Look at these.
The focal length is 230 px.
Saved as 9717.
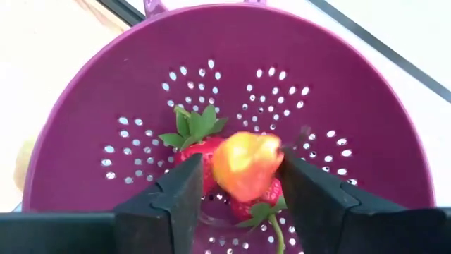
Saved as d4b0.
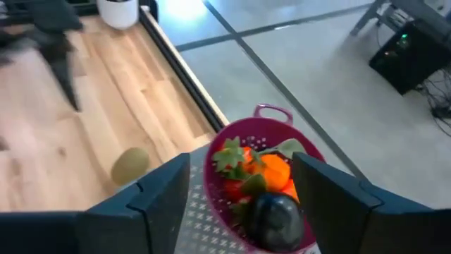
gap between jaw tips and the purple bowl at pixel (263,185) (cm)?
14.6 cm.
